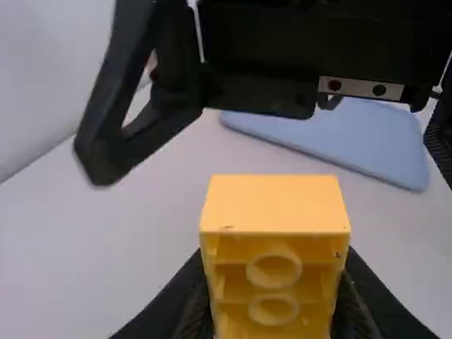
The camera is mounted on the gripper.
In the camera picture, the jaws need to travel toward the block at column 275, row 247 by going up.
